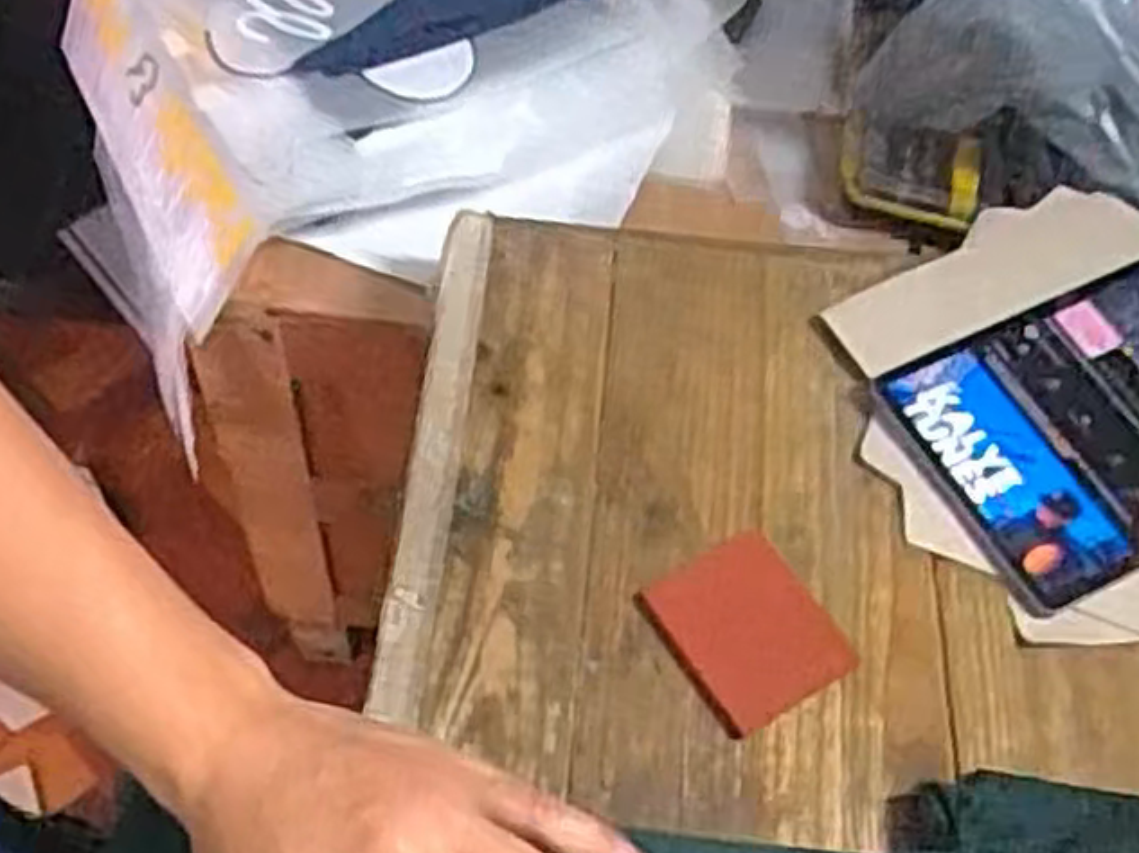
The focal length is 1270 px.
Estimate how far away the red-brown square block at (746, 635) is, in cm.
64.5
